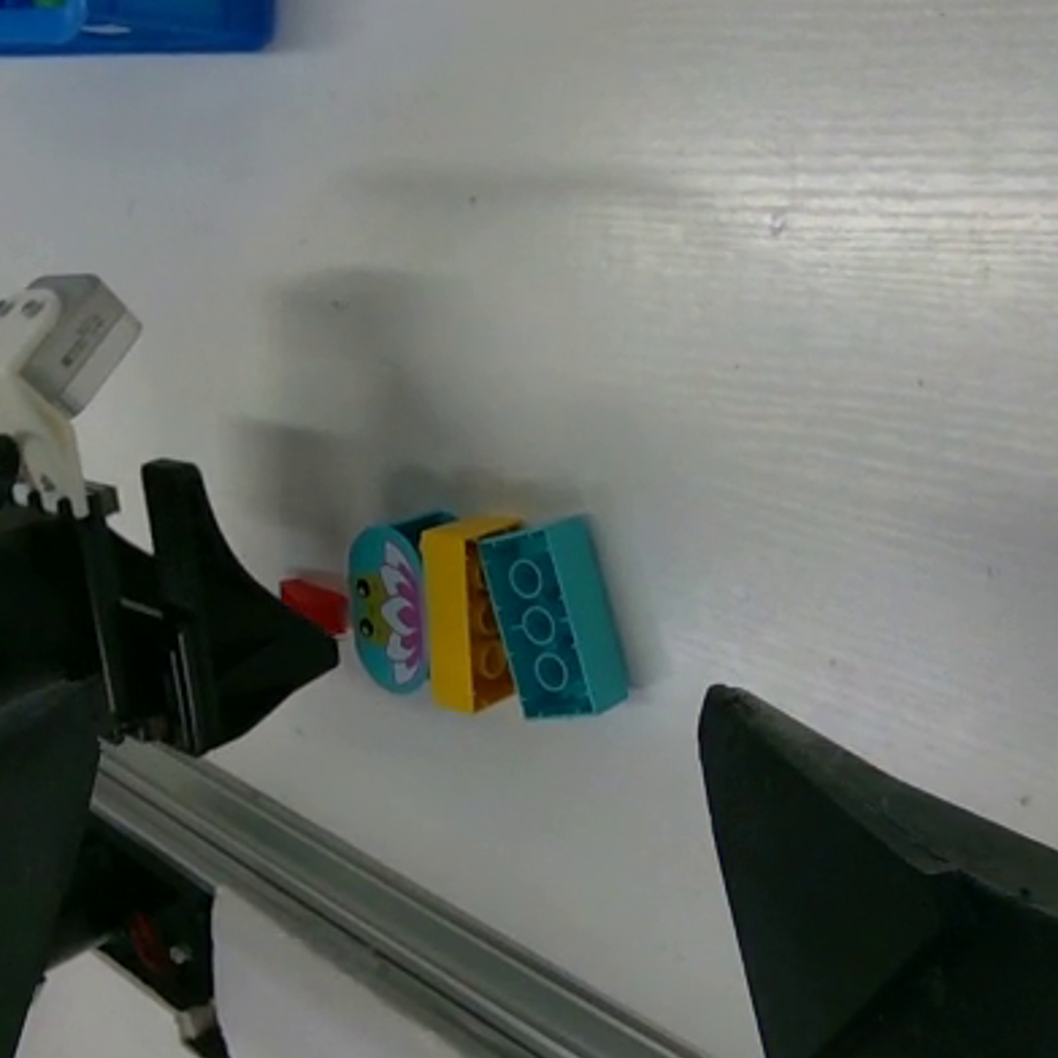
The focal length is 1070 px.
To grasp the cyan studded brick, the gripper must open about 3.8 centimeters.
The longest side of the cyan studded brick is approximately 6.3 centimeters.
